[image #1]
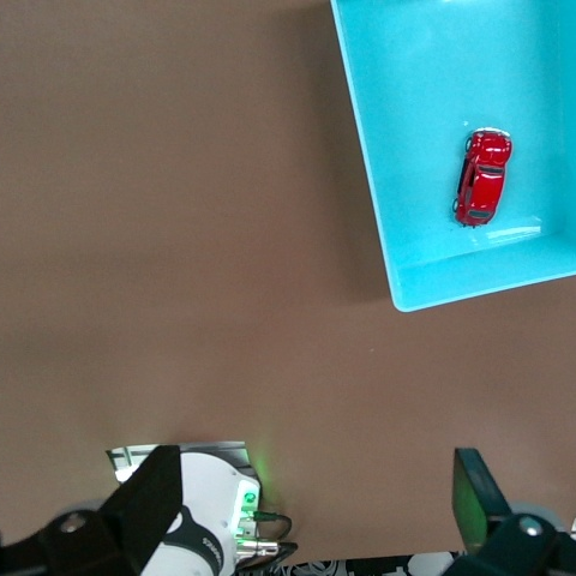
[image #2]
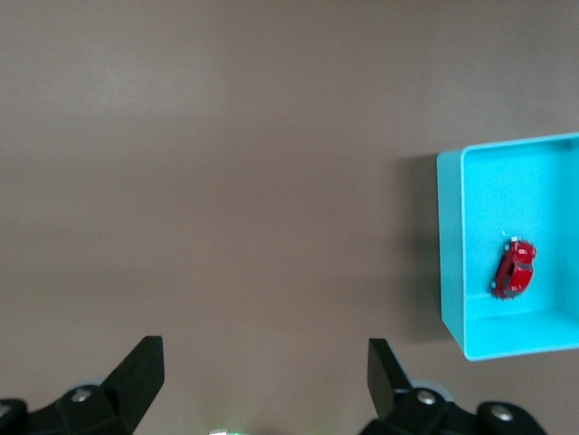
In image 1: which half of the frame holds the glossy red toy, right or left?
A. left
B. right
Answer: B
